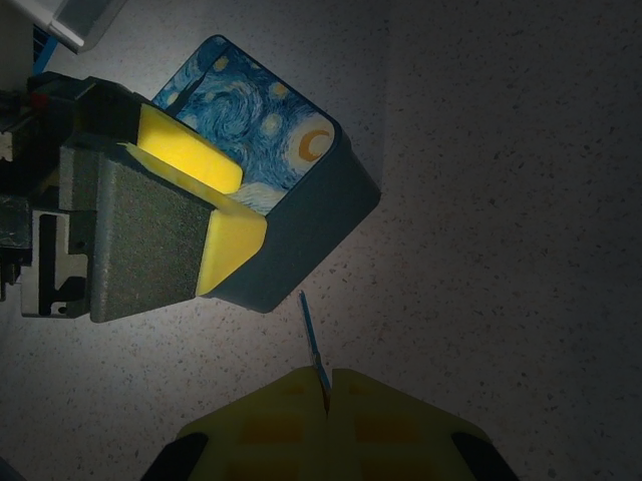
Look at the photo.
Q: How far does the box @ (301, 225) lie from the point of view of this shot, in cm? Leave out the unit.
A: 23.4
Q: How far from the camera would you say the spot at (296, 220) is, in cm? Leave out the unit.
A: 22.8
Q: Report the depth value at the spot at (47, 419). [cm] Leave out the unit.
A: 34.6
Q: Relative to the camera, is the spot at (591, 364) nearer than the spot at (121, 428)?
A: yes
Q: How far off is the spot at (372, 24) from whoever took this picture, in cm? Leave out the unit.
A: 33.4
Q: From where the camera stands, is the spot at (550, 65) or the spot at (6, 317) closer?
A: spot at (550, 65)
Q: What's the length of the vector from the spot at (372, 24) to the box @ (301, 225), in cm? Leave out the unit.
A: 21.1
